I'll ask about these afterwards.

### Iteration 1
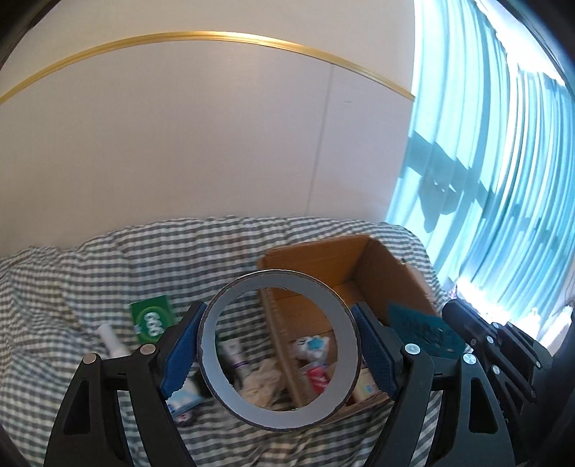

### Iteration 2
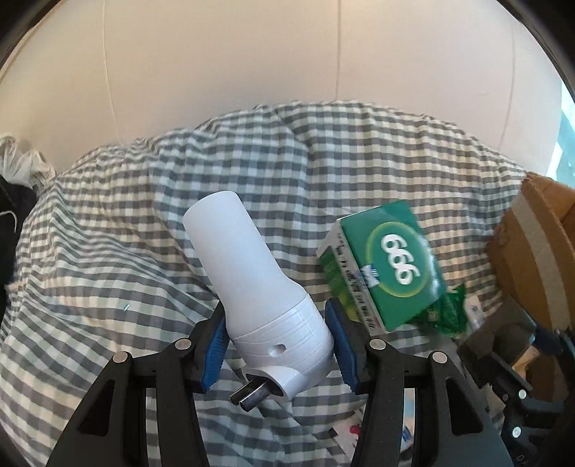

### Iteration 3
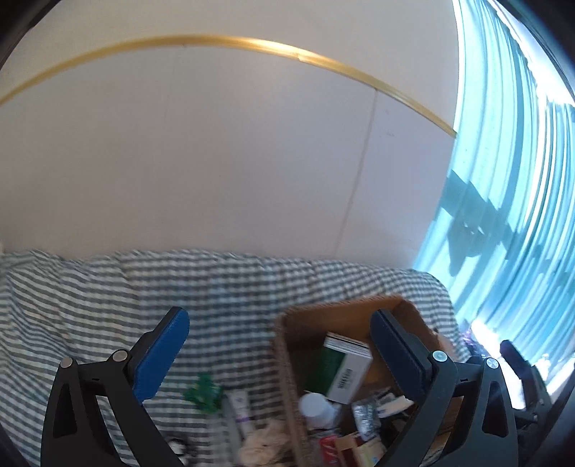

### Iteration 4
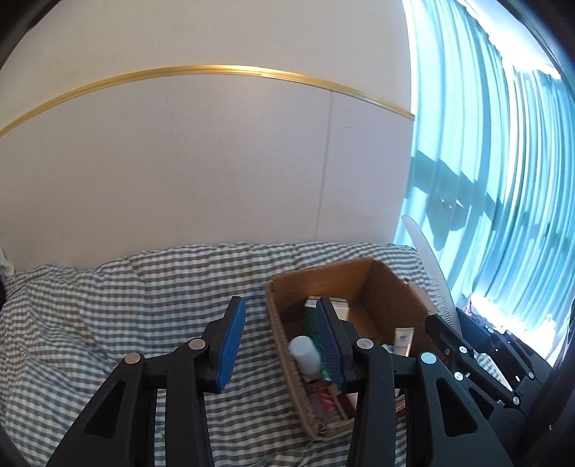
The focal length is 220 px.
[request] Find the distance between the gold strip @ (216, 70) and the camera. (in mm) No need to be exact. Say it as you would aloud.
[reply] Three hundred sixty-four millimetres.
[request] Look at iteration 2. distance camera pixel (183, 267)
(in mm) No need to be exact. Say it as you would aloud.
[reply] Two hundred twenty millimetres.
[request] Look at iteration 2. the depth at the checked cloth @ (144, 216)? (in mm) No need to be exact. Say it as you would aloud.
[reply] Two hundred seventeen millimetres.
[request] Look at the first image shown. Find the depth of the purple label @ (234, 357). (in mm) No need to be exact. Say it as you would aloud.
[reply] Three hundred forty-six millimetres.
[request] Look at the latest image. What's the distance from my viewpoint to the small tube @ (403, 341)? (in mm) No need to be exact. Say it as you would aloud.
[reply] Two hundred ninety-three millimetres.
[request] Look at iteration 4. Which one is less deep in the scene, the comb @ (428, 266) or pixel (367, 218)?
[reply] The comb @ (428, 266).
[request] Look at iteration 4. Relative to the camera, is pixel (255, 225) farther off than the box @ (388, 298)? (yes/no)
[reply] Yes.
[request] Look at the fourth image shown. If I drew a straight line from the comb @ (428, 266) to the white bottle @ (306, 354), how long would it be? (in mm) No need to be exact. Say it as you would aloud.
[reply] One hundred ninety millimetres.
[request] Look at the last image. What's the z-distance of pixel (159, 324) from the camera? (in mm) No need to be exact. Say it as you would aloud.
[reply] Four hundred two millimetres.
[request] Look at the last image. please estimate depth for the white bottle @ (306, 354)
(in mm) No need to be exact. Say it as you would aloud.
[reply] Two hundred sixty-eight millimetres.
